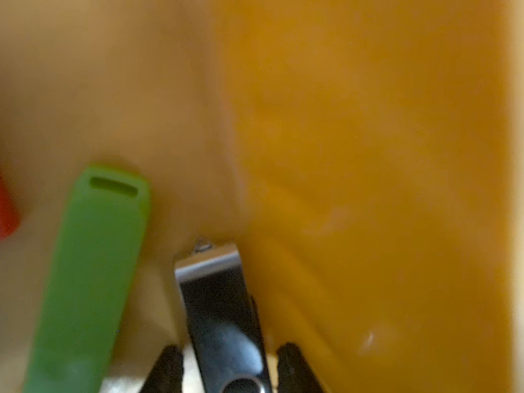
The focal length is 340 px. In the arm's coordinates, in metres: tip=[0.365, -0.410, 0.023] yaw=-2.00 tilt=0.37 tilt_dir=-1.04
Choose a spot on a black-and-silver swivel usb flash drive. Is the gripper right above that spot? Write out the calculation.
Black-and-silver swivel usb flash drive: pixel (222, 325)
Going straight down, the gripper lands at: (241, 359)
Gap right in the picture: about -0.006 m
Gap up in the picture: about 0.013 m
Picture right, in the arm's axes = (cos(yaw), sin(yaw)) = (cos(-2.00), sin(-2.00)) = (-0.416, -0.909)
Picture up, in the arm's axes = (-sin(yaw), cos(yaw)) = (0.909, -0.416)
Move = gap right * picture right + gap up * picture up = -0.006 * (-0.416, -0.909) + 0.013 * (0.909, -0.416) = (0.014, 0.000) m
New position = tip + move = (0.365, -0.410) + (0.014, 0.000) = (0.379, -0.410) m
Length of the move = sqrt(0.014^2 + 0.000^2) = 0.014 m
Lined up (within 0.02 m)? 0.014 < 0.02, so yes
